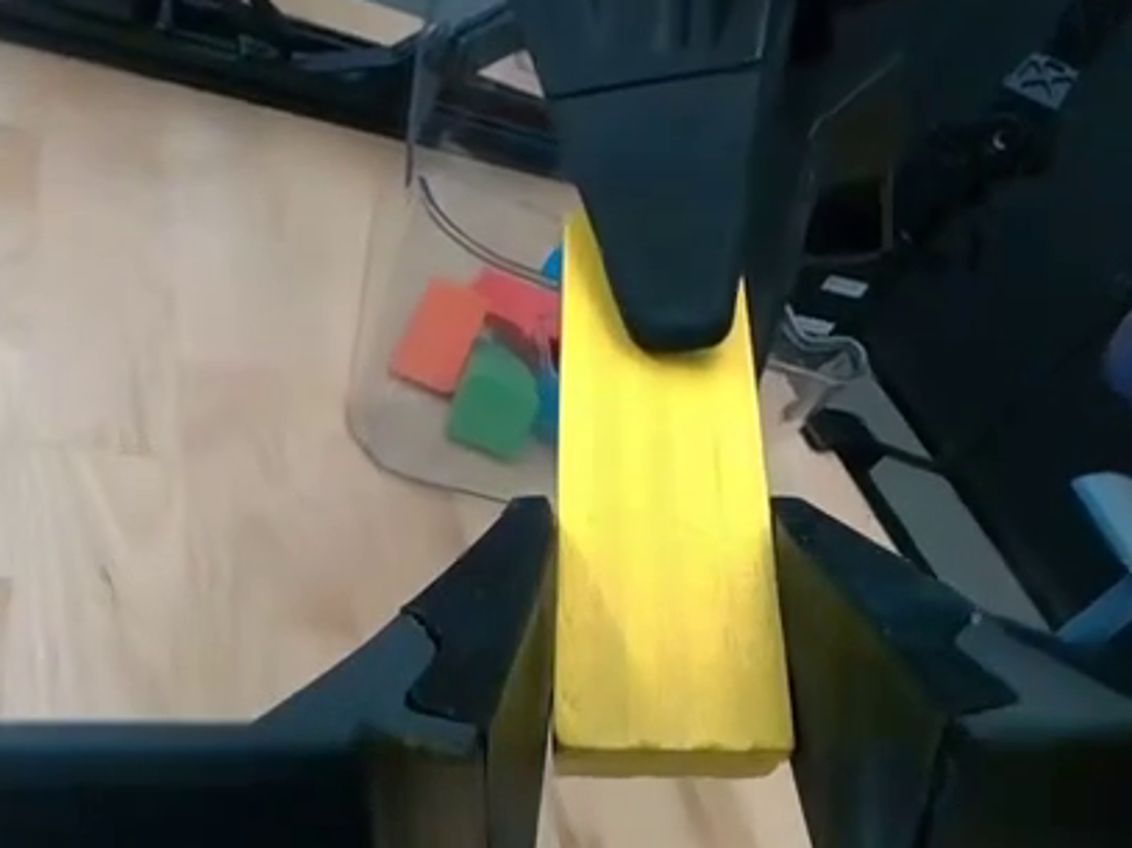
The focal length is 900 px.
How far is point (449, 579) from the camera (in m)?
0.083
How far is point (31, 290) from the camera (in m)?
0.311
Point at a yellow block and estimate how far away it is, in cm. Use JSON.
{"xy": [666, 665], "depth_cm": 8.9}
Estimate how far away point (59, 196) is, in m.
0.351
